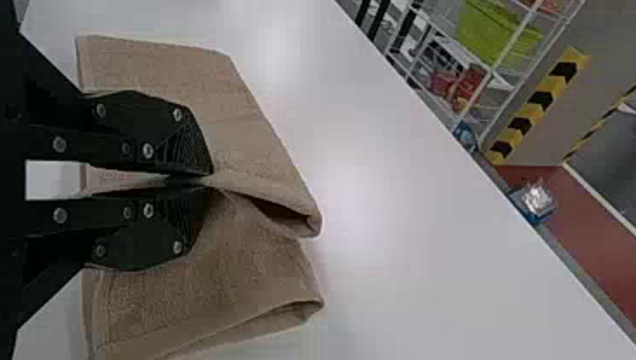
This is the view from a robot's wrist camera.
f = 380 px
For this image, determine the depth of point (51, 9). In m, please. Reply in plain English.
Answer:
Around 0.52 metres.
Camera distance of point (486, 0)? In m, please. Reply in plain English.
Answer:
About 1.76 metres from the camera.
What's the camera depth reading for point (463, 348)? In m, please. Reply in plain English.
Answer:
Estimated at 0.33 metres.
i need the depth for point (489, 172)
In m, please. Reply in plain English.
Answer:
Somewhere near 2.32 metres.
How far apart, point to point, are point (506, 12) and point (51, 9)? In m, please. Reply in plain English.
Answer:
~1.80 metres
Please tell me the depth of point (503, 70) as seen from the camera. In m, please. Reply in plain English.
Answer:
That's 1.63 metres.
